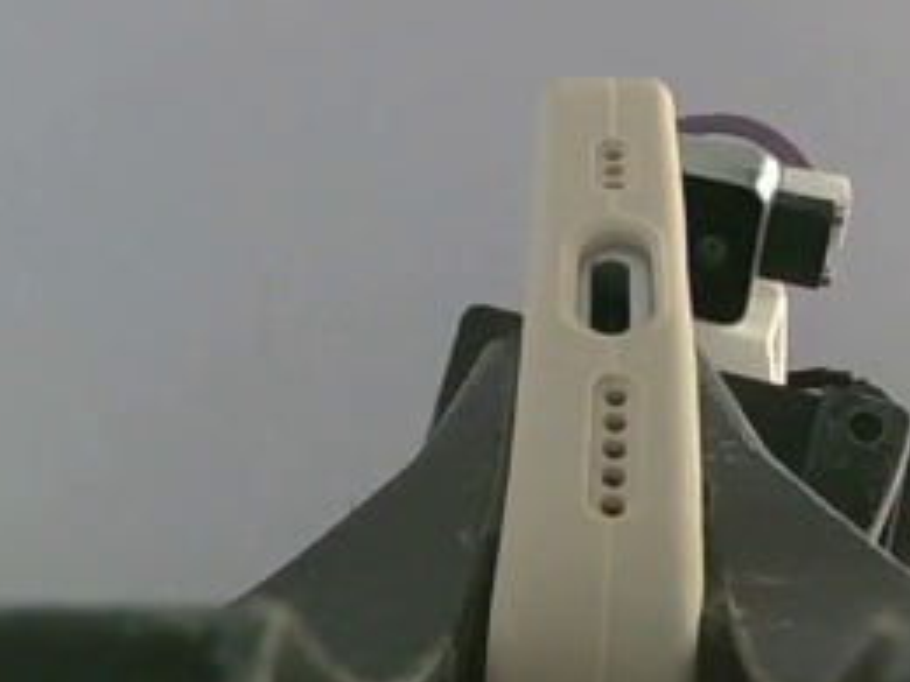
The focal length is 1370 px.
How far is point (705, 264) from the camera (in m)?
0.365
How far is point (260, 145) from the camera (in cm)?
80.6
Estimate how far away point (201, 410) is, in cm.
82.8
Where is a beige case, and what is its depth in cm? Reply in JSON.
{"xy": [596, 589], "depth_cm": 8.4}
